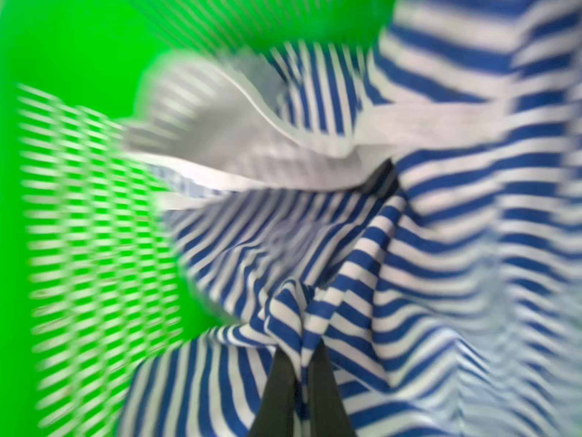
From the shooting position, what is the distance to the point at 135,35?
0.521ft

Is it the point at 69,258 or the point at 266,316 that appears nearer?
the point at 266,316

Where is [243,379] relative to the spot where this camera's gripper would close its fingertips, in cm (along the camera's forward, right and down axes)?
(0.9, -2.4, 1.4)

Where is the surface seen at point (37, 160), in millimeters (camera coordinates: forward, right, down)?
(139, -139, -30)

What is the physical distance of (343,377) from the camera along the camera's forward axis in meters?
0.106

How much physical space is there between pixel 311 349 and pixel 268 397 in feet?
0.069

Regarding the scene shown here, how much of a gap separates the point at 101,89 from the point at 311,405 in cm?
20.4

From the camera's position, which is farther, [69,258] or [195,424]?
[69,258]

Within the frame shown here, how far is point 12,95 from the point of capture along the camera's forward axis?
133mm

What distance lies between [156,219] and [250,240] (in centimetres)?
7.6

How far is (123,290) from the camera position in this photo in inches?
6.43

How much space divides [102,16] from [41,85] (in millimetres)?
50

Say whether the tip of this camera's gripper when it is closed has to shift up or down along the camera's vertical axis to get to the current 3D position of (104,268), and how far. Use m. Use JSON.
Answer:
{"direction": "up", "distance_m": 0.020}

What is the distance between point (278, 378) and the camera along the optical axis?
73mm

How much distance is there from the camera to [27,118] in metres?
0.137

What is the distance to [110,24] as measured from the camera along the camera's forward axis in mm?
149

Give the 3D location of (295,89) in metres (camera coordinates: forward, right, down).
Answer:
(0.166, 0.003, -0.083)

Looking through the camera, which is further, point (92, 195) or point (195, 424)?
point (92, 195)

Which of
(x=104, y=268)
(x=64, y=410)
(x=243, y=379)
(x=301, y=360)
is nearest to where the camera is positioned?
(x=301, y=360)

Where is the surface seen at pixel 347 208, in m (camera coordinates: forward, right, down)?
(0.158, 0.037, -0.006)

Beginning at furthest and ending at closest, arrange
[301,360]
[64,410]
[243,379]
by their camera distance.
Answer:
[64,410] > [243,379] > [301,360]

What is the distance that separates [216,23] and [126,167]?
0.110 metres

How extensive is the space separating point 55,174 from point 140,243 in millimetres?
58

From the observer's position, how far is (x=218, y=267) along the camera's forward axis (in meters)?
0.165

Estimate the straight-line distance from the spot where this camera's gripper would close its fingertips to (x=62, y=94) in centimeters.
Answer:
19.2

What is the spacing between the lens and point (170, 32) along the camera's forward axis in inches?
6.44
